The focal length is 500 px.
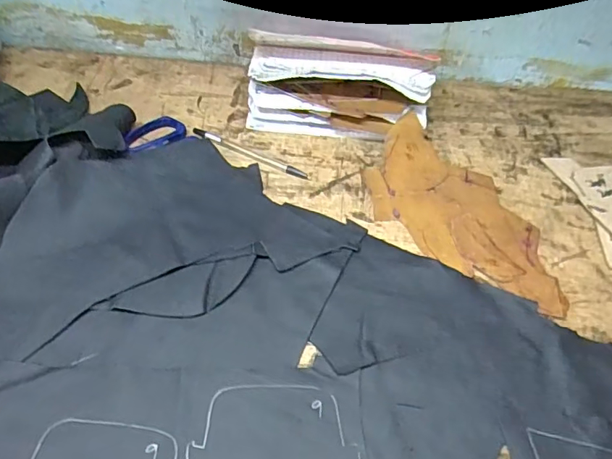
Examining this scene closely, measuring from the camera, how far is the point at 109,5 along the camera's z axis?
602 millimetres

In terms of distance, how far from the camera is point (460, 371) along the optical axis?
0.387 metres

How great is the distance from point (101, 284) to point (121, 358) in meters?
0.063

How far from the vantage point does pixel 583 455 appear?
35.5cm

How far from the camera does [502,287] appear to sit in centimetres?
44.2

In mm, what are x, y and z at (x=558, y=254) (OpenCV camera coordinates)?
(231, 23, 471)

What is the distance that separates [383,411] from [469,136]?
338mm

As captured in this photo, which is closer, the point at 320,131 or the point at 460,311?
the point at 460,311

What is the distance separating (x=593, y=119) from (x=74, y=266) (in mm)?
585

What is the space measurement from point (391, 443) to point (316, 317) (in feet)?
0.354

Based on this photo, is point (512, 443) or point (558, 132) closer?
point (512, 443)

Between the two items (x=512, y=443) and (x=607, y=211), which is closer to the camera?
(x=512, y=443)

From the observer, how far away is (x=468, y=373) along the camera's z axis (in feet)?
1.267

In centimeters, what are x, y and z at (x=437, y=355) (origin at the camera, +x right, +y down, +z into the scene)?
(10.0, 9.7, 39.2)

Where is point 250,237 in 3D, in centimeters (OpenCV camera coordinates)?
(-5.0, 0.7, 44.7)

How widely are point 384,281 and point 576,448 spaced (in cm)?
17.8

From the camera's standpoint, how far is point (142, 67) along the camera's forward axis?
615 mm

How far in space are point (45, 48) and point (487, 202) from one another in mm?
566

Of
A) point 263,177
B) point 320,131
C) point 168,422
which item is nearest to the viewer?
point 168,422

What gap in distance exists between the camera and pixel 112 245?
416 millimetres

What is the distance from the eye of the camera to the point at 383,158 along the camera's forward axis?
1.746 ft

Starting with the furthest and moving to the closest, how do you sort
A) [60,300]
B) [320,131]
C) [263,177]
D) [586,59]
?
[586,59]
[320,131]
[263,177]
[60,300]

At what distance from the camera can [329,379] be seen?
37.4 cm
